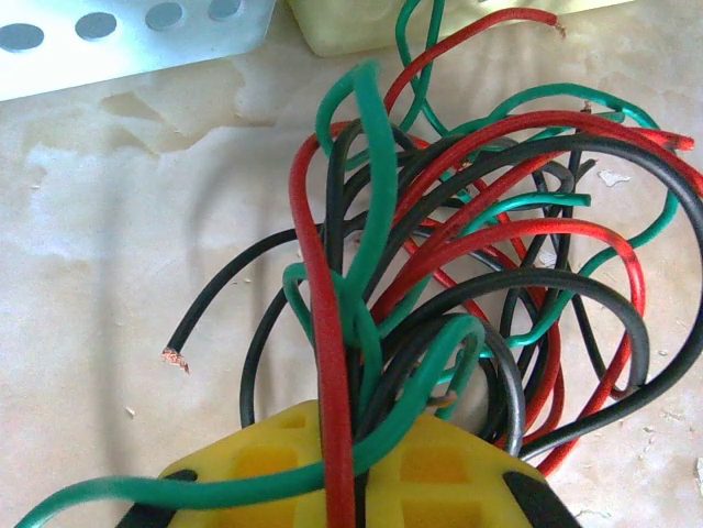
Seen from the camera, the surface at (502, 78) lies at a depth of 6.5 inches.
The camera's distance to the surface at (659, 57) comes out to 8.0 inches.
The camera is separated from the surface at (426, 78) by 5.2 inches.
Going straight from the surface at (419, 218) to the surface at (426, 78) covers 2.9 inches.
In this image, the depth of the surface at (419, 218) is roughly 3.2 inches.
